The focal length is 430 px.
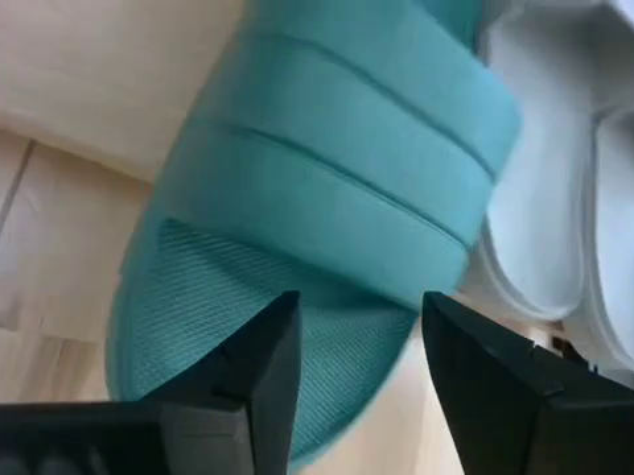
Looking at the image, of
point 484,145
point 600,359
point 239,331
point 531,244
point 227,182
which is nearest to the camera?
point 239,331

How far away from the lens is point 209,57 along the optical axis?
15.2 centimetres

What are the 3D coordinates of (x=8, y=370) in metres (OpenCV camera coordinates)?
(-0.108, 0.047, 0.154)

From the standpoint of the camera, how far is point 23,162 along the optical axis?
0.159 m

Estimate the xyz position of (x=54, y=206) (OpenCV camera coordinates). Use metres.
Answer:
(-0.098, -0.012, 0.163)

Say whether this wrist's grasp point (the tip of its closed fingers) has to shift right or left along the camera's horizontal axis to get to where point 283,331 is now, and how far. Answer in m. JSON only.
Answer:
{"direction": "left", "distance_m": 0.020}

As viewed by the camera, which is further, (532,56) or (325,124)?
(532,56)

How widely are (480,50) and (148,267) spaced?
0.575ft

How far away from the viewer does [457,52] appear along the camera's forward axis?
0.392ft

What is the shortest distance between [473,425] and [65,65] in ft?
0.472

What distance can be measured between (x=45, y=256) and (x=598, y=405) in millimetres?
173

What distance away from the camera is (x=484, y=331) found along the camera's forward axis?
3.20 inches

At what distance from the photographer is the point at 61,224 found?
16.3 centimetres

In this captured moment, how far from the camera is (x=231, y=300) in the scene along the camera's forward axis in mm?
117

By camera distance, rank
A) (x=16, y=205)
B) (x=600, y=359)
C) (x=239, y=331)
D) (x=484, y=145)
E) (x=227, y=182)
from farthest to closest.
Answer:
(x=600, y=359) → (x=16, y=205) → (x=484, y=145) → (x=227, y=182) → (x=239, y=331)

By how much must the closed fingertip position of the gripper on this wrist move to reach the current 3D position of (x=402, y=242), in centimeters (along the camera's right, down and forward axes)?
(0.9, -1.6, 0.9)

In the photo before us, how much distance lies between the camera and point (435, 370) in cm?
9.8

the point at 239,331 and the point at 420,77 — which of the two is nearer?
the point at 239,331

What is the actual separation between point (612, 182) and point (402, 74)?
0.199 meters

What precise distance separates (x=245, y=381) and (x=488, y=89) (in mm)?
111

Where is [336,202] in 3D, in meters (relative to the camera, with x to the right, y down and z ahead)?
(0.005, -0.009, 0.109)

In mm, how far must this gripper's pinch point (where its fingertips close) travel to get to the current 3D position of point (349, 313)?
21

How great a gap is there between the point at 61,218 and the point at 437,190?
5.40 inches

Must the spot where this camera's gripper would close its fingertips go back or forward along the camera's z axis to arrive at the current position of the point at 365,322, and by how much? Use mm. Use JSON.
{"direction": "forward", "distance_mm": 23}

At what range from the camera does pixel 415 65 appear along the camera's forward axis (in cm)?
11.6

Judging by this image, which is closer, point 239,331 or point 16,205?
point 239,331

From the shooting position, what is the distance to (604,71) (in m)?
0.215
